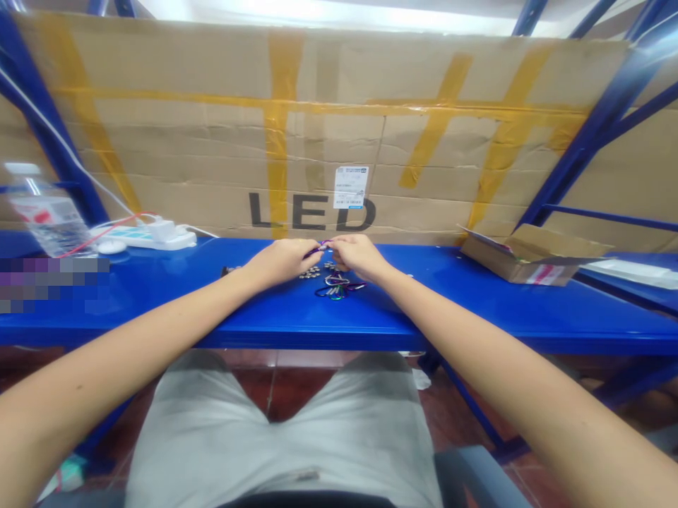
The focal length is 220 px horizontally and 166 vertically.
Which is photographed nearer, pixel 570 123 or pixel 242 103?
pixel 242 103

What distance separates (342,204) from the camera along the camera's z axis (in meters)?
0.579

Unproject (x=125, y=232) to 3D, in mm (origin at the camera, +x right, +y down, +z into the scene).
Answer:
(-524, -69, 494)

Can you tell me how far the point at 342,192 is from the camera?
1.830 ft

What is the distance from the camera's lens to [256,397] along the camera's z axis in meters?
0.870

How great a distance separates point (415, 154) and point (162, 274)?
704 millimetres

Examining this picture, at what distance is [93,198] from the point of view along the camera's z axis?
48.3cm

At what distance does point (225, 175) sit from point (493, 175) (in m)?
0.638

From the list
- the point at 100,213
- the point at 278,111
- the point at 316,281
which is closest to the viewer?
the point at 316,281

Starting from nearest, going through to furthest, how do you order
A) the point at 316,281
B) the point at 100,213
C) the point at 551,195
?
the point at 316,281 → the point at 100,213 → the point at 551,195

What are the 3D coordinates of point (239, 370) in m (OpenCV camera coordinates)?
(-0.455, 0.702, 0.970)

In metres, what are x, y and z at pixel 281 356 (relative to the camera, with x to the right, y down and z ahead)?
(-0.287, 0.672, 1.080)

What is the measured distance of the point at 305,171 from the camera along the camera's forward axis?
1.699 ft

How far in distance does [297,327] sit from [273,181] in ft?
1.452

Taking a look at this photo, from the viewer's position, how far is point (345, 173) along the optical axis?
0.528 meters

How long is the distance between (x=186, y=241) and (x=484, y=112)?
2.441ft

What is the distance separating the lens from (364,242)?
34.5 centimetres

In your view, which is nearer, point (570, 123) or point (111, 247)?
point (111, 247)

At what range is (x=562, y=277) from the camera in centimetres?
48.1

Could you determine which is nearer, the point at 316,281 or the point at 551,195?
the point at 316,281

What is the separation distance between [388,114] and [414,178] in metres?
0.181

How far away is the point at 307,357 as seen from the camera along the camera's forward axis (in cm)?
109.5

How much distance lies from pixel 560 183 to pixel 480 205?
0.171 metres
